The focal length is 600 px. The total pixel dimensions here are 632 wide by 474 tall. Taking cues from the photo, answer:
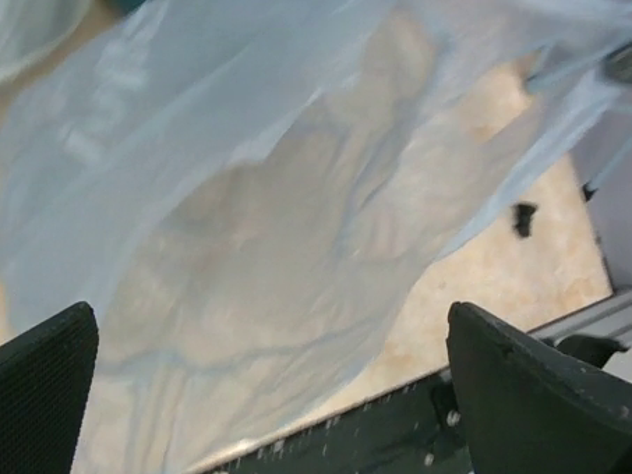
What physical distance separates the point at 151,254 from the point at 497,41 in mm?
339

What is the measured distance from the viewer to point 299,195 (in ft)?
2.045

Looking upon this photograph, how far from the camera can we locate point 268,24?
12.90 inches

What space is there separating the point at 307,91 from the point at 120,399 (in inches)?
12.91

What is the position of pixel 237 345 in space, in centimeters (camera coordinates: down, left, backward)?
(10.2, 7.5, -56.6)

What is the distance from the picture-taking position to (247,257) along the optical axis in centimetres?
58.6

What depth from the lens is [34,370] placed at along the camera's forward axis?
10.4 cm

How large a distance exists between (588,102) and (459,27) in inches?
3.24

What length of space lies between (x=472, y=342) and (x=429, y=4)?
263 millimetres

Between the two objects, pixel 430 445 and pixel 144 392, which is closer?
pixel 144 392

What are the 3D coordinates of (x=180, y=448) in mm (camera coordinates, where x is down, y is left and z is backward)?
(186, 120, -522)

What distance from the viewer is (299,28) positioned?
0.324 meters

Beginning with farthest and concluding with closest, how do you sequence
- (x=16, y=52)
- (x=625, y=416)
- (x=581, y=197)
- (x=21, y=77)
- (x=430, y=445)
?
1. (x=581, y=197)
2. (x=430, y=445)
3. (x=21, y=77)
4. (x=16, y=52)
5. (x=625, y=416)

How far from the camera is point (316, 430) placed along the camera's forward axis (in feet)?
1.940

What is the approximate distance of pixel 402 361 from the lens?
2.148 feet

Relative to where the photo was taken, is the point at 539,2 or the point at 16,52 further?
the point at 16,52

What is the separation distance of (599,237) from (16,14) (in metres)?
0.827

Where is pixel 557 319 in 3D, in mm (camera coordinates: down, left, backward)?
(105, -302, -781)

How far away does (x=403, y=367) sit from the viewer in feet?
2.144

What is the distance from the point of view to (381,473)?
0.610 m

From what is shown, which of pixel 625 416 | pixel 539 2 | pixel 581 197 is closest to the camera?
pixel 625 416

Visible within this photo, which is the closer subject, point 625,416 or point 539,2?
point 625,416

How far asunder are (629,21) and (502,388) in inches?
11.34
